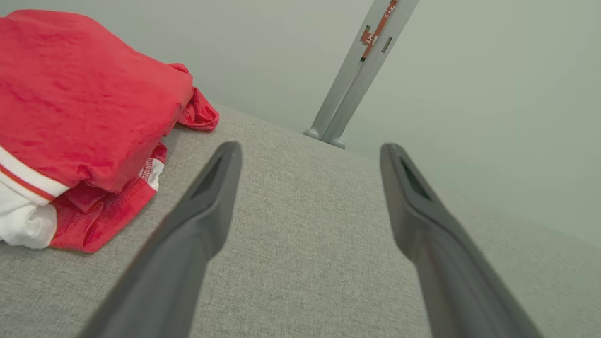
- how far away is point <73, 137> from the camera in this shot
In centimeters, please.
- around 22.7 cm
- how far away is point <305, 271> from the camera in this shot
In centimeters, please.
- around 28.7 cm
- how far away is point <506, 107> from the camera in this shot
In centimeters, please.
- around 77.7 cm
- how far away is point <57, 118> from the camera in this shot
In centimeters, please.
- around 22.7 cm
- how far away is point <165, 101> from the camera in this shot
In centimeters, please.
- around 27.8 cm
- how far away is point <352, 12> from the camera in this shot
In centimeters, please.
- around 65.3 cm
